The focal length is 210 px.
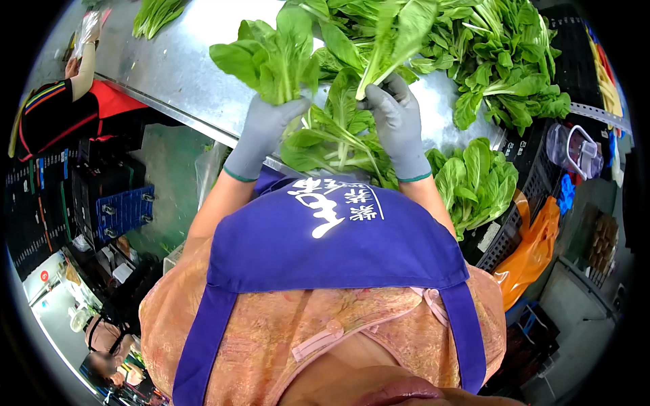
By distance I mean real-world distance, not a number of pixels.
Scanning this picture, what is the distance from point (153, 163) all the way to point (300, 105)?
68.58 inches

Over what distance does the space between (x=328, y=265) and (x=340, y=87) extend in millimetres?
356

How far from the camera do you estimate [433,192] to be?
0.300m

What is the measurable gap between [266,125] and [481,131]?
53.8cm

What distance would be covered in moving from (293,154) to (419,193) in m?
0.270

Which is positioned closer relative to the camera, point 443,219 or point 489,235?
point 443,219

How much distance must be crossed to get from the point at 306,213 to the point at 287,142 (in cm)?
25.5

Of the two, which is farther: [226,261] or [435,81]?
[435,81]

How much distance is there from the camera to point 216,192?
30.5cm

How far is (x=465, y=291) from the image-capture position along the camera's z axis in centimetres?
14.6

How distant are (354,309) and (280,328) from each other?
58 mm

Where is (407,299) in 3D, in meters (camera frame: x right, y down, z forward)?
(0.071, 0.082, 0.151)

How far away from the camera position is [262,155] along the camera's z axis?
297 mm

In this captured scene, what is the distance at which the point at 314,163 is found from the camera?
1.462 feet

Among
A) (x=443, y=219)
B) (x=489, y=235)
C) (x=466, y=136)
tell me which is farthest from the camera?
(x=466, y=136)

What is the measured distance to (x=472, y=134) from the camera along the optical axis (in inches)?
16.66

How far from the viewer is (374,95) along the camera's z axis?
0.240 m

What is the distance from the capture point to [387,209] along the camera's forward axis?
0.749 feet

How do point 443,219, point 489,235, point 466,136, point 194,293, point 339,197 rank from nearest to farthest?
point 194,293 < point 339,197 < point 443,219 < point 489,235 < point 466,136

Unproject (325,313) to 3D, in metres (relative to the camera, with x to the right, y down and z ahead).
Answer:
(0.002, 0.086, 0.144)

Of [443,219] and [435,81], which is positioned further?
[435,81]

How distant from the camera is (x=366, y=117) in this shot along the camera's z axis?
40.5 centimetres

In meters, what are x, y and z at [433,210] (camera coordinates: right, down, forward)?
(0.183, 0.015, 0.308)
